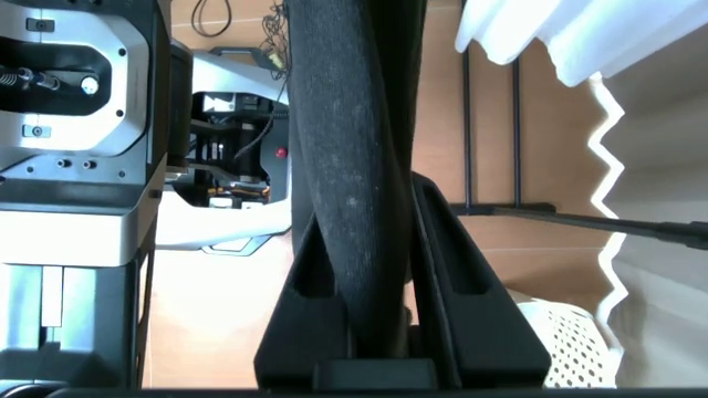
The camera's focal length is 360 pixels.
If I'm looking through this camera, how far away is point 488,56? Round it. About 113 cm from the camera.
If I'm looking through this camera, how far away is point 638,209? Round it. About 112 cm from the camera.
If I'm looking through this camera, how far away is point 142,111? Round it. About 37 cm from the camera.
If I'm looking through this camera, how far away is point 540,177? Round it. About 114 cm from the camera.
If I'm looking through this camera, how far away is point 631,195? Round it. About 113 cm from the camera.
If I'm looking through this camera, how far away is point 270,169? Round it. About 102 cm from the camera.
